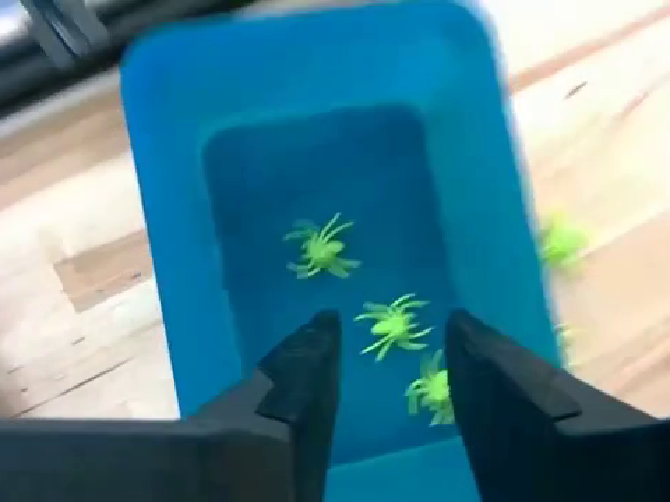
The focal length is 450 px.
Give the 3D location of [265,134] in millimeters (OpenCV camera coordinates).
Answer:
(-32, -54, 212)

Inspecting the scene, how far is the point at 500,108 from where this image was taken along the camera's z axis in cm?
15.4

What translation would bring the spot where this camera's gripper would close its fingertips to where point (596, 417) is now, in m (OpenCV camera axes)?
(0.020, 0.002, -0.051)

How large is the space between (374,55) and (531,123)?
3.87 inches

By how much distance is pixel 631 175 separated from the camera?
224mm

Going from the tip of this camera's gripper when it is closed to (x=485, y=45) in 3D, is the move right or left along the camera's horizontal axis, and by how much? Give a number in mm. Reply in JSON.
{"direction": "right", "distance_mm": 37}

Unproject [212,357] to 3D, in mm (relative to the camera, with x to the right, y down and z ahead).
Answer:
(-48, 42, 180)

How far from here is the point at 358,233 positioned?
0.694ft

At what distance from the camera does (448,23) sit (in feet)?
0.510

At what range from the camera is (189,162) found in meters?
0.197

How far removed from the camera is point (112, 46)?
0.639ft

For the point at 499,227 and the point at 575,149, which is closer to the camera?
the point at 499,227

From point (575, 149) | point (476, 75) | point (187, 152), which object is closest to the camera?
point (476, 75)

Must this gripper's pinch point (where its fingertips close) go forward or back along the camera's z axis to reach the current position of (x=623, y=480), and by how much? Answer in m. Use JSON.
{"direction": "back", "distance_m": 0.063}

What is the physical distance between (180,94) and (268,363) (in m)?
0.125

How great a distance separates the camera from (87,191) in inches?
8.18

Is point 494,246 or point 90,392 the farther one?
point 90,392

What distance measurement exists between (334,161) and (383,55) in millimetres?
56

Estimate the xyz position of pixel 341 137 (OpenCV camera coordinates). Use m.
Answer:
(0.003, -0.054, 0.215)

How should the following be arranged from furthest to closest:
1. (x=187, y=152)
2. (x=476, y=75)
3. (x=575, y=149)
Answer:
(x=575, y=149), (x=187, y=152), (x=476, y=75)

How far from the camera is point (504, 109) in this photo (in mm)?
154

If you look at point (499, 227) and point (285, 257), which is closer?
point (499, 227)

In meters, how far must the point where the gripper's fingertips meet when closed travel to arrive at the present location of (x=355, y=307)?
0.100

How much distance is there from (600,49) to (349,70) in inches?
5.68

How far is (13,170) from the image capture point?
20.7cm

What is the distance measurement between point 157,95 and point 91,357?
12.0 cm

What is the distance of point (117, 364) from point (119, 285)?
0.115ft
